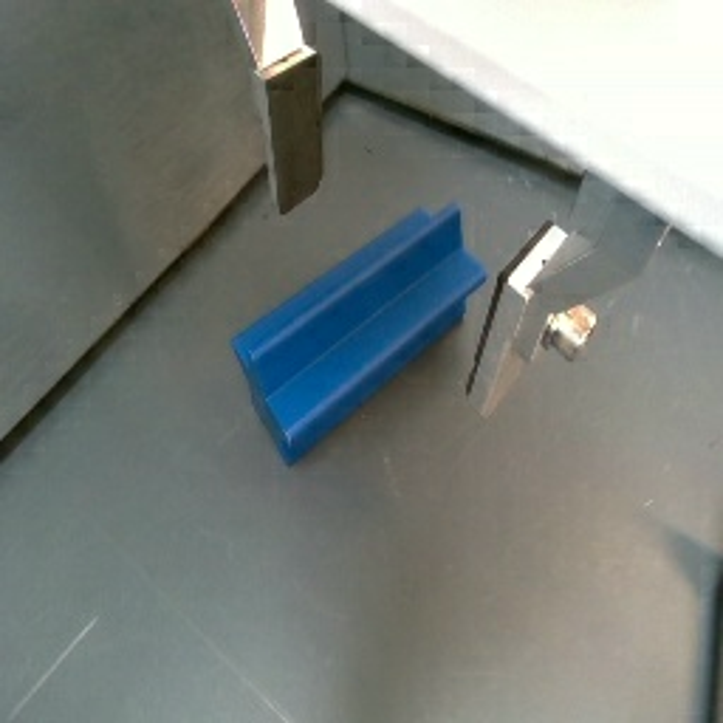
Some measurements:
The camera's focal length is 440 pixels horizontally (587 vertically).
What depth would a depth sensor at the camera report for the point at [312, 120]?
~143 millimetres.
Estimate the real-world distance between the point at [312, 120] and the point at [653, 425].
~166 millimetres.
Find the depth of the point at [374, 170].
~268 millimetres.
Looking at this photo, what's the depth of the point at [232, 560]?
~160 millimetres.
